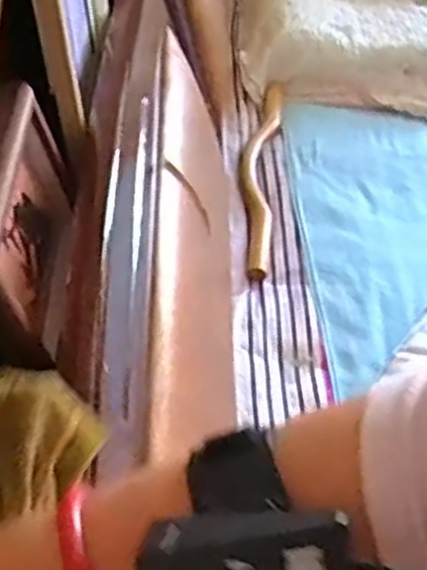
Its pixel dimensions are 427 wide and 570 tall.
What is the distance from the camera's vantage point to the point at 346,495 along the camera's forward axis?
277mm

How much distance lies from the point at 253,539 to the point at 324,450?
5.5 cm

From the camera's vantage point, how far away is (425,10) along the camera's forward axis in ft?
4.479

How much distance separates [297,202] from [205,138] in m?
0.217

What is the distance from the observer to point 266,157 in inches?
44.70

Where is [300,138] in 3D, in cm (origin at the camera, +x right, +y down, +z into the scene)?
(12.9, -21.8, 118.0)

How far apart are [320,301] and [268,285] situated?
67 millimetres

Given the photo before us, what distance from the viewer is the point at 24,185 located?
0.600 meters

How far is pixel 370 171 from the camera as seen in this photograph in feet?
3.826

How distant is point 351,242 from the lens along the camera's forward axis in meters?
1.053

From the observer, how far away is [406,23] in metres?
1.318

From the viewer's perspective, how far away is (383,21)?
1.306 meters

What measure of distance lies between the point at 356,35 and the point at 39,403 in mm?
1031

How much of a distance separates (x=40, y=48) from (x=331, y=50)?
0.761m

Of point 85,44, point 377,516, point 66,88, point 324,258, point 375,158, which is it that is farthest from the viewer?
point 375,158

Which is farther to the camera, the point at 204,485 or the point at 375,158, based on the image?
the point at 375,158

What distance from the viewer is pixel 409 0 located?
136.2 cm

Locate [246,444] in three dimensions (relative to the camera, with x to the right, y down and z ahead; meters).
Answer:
(0.012, 0.062, 0.298)

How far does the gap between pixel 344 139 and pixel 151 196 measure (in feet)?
1.860

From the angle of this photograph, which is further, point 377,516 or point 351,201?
point 351,201

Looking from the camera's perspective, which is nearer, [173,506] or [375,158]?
[173,506]

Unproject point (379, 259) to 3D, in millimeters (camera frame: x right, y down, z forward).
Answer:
(218, -33, 1035)

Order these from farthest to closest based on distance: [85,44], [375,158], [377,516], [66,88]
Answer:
[375,158] > [85,44] > [66,88] > [377,516]
